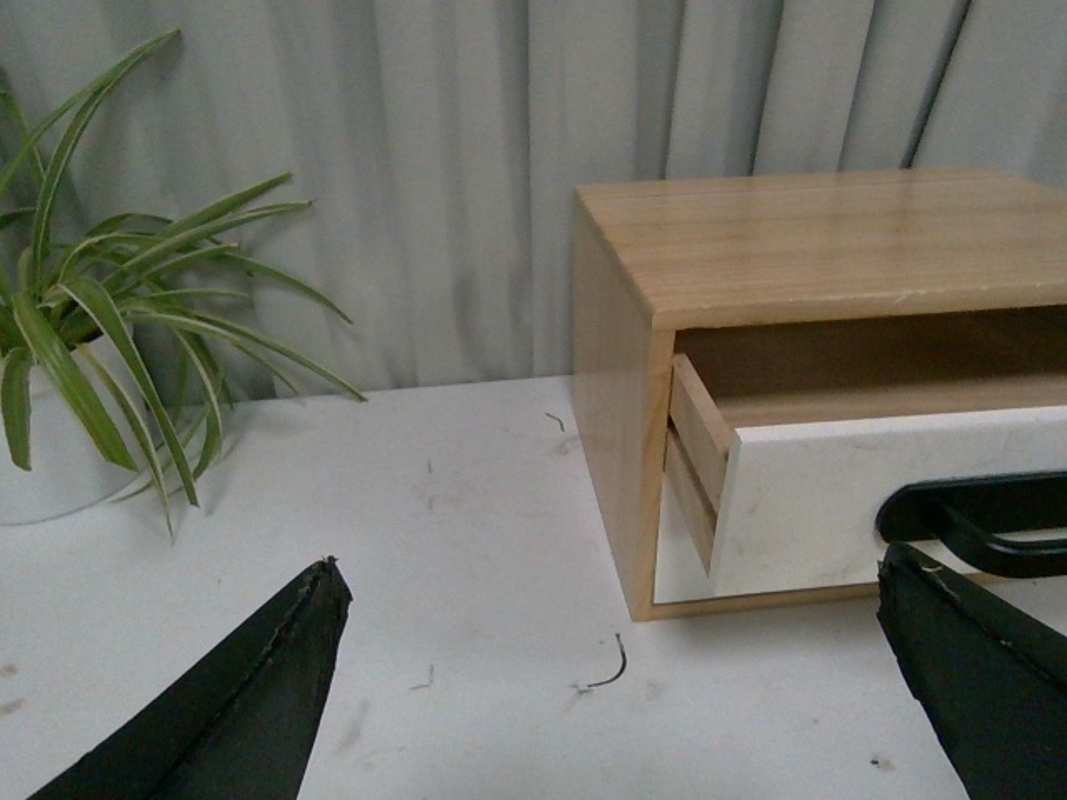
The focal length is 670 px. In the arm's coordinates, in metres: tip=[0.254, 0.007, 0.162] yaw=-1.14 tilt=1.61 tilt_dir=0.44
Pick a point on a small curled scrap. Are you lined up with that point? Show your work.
Small curled scrap: at (622, 667)
Spot straight below the gripper: below the picture
Offset right in the picture ≈ 0.048 m
Offset up in the picture ≈ 0.190 m
Picture right, in the arm's axes = (cos(yaw), sin(yaw)) = (cos(-1.14), sin(-1.14)) = (0.418, -0.909)
Picture up, in the arm's axes = (-sin(yaw), cos(yaw)) = (0.909, 0.418)
Move = offset right × picture right + offset up × picture up = 0.048 × (0.418, -0.909) + 0.190 × (0.909, 0.418) = (0.193, 0.036) m
Goal = tip + move = (0.254, 0.007) + (0.193, 0.036) = (0.447, 0.043) m
Length of the move = √(0.193² + 0.036²) = 0.196 m
Lined up (within 0.02 m)? 0.196 ≥ 0.02, so no
